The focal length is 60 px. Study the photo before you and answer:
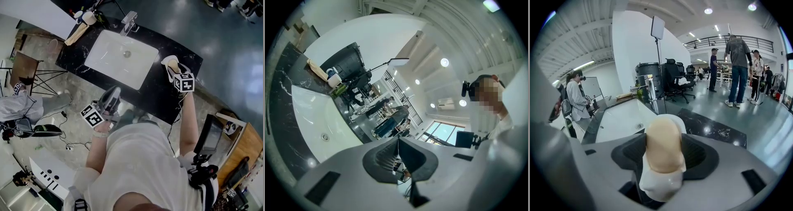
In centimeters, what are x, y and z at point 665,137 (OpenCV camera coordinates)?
(0.6, 5.6, 9.4)

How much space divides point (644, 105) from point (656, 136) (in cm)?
34.8

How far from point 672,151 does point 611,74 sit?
4.939 metres

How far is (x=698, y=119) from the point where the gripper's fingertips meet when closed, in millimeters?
183

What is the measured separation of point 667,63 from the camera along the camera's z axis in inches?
60.88

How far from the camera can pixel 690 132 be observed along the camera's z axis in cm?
17.6

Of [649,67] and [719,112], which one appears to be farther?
[649,67]

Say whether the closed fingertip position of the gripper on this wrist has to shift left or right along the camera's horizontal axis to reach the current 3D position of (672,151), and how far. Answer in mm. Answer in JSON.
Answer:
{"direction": "right", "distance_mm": 25}

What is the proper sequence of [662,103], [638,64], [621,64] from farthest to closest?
[638,64] → [621,64] → [662,103]

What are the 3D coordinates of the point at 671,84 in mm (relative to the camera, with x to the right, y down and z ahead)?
(268, -555, 1715)

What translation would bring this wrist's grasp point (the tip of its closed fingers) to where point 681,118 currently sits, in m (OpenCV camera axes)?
(0.088, 0.007, 0.134)

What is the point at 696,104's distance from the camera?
1416 millimetres

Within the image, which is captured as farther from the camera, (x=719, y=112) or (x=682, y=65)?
(x=682, y=65)

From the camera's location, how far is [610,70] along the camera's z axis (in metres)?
3.023

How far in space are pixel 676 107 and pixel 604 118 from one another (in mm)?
522

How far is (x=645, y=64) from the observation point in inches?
49.16

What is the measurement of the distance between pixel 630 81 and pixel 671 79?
994 mm

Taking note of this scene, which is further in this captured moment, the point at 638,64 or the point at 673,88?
the point at 673,88

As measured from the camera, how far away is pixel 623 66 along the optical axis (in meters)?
1.003

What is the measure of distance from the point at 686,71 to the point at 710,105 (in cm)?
299.9

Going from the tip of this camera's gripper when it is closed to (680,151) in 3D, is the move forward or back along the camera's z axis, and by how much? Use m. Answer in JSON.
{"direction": "back", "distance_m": 0.020}

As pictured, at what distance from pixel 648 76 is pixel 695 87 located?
9.499 ft

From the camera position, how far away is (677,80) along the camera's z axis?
1.368 m

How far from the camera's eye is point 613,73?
324.6cm

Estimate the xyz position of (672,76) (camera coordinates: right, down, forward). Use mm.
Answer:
(291, -706, 1545)

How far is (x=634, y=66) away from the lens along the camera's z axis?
4.343ft

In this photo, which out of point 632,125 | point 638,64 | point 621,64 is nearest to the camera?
point 632,125
